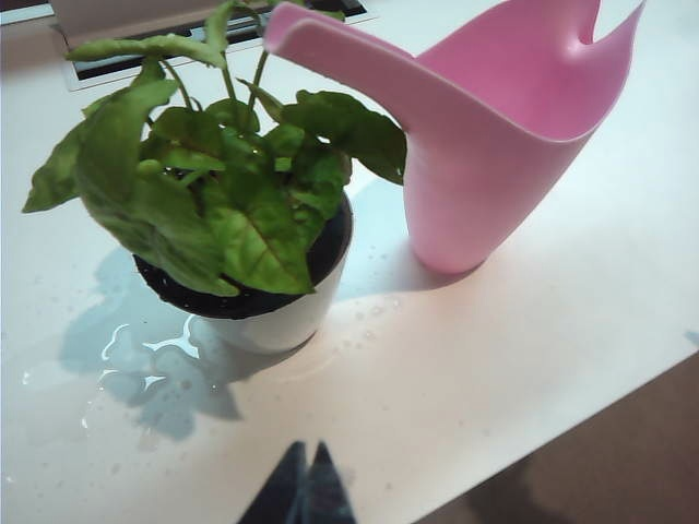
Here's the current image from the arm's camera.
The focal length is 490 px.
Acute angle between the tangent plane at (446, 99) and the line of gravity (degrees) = 9
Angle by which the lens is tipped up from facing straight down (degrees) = 33
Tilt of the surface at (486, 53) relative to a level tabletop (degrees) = 59
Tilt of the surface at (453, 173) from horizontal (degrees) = 72
